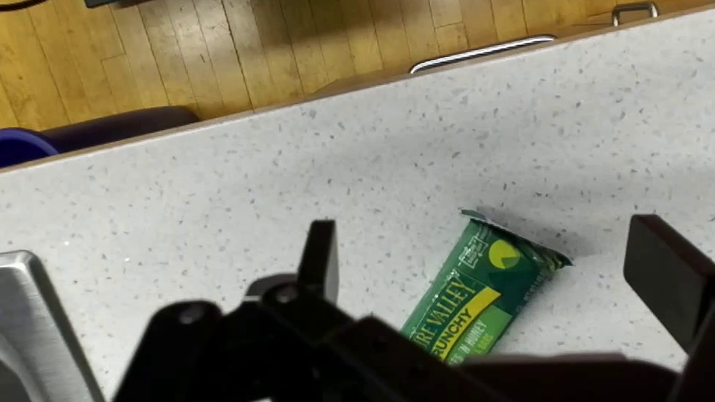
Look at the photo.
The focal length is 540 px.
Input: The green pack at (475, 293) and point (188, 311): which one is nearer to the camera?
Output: Point (188, 311) is closer to the camera.
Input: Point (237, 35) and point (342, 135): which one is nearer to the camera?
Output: Point (342, 135) is closer to the camera.
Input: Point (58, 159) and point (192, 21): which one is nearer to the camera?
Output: Point (58, 159) is closer to the camera.
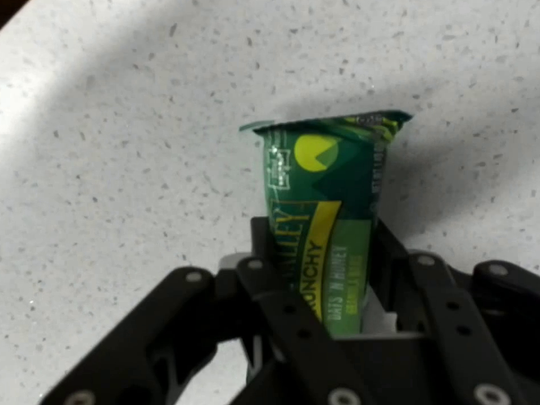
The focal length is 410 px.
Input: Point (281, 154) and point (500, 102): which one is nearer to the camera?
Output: Point (281, 154) is closer to the camera.
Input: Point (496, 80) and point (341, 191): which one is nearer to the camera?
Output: Point (341, 191) is closer to the camera.
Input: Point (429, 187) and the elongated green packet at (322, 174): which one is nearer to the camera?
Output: The elongated green packet at (322, 174) is closer to the camera.
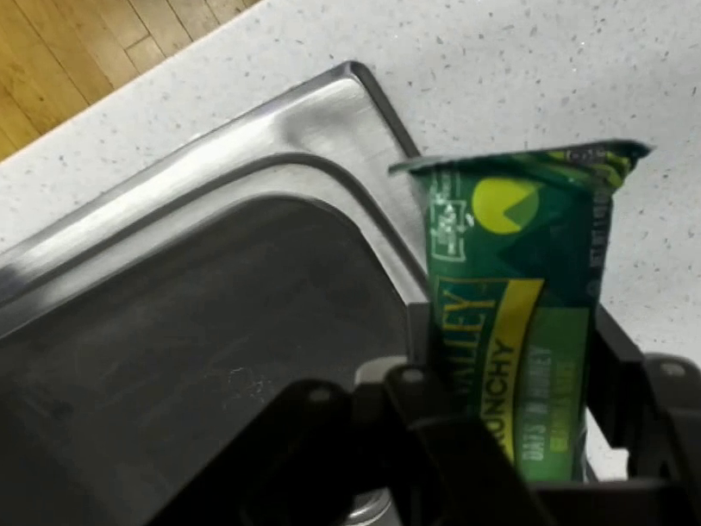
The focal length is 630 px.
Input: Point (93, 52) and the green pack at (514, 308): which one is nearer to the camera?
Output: The green pack at (514, 308) is closer to the camera.
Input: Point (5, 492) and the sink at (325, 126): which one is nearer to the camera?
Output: The sink at (325, 126) is closer to the camera.
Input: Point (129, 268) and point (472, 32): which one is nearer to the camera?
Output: Point (472, 32) is closer to the camera.
